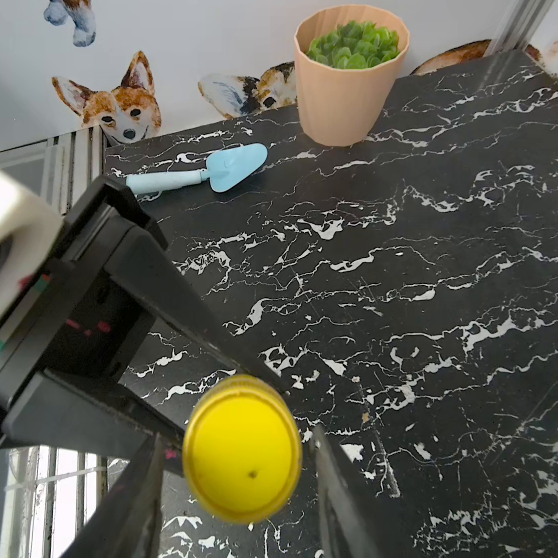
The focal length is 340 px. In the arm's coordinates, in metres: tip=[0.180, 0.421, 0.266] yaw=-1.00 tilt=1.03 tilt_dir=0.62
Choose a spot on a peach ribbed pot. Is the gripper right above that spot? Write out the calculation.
Peach ribbed pot: at (350, 113)
Where the gripper would land: (242, 453)
Offset right in the image ≈ 0.120 m
Offset up in the image ≈ 0.365 m
Image right, in the arm's axes = (cos(yaw), sin(yaw)) = (cos(-1.00), sin(-1.00)) = (0.540, -0.841)
Image up, in the arm's axes = (-sin(yaw), cos(yaw)) = (0.841, 0.540)
Move = offset right · image right + offset up · image up = 0.120 · (0.540, -0.841) + 0.365 · (0.841, 0.540) = (0.372, 0.096) m
New position = tip + move = (0.180, 0.421) + (0.372, 0.096) = (0.552, 0.517) m
Distance to move = √(0.372² + 0.096²) = 0.384 m
Lined up (within 0.02 m)? 0.384 ≥ 0.02, so no
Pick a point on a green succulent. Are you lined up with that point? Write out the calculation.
Green succulent: at (352, 45)
Where the gripper would land: (242, 453)
Offset right in the image ≈ 0.118 m
Offset up in the image ≈ 0.403 m
Image right, in the arm's axes = (cos(yaw), sin(yaw)) = (cos(-1.00), sin(-1.00)) = (0.540, -0.841)
Image up, in the arm's axes = (-sin(yaw), cos(yaw)) = (0.841, 0.540)
Move = offset right · image right + offset up · image up = 0.118 · (0.540, -0.841) + 0.403 · (0.841, 0.540) = (0.403, 0.118) m
New position = tip + move = (0.180, 0.421) + (0.403, 0.118) = (0.583, 0.539) m
Distance to move = √(0.403² + 0.118²) = 0.420 m
Lined up (within 0.02 m)? 0.420 ≥ 0.02, so no
